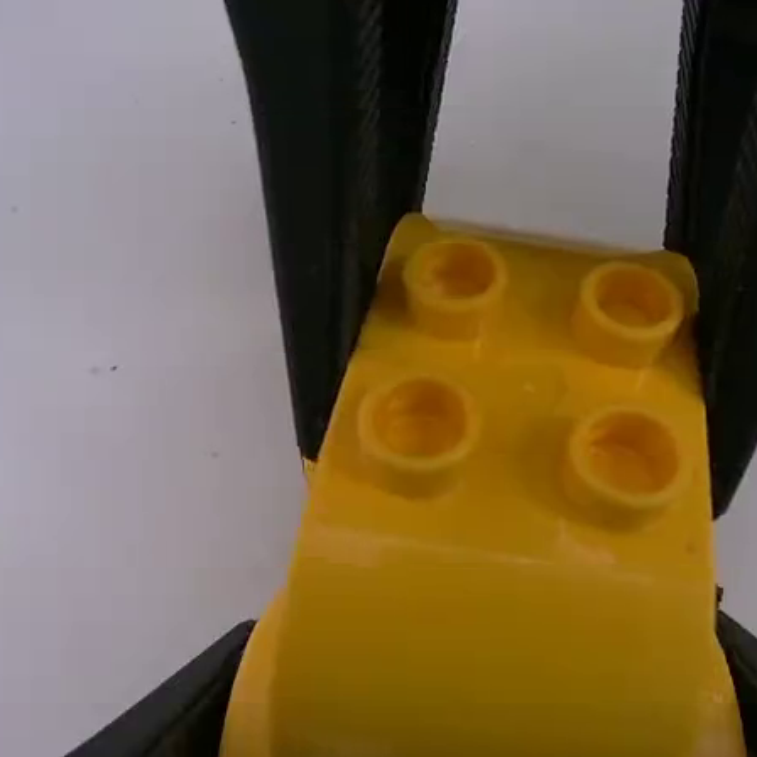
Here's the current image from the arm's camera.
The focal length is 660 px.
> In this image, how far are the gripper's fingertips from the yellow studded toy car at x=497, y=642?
48 mm
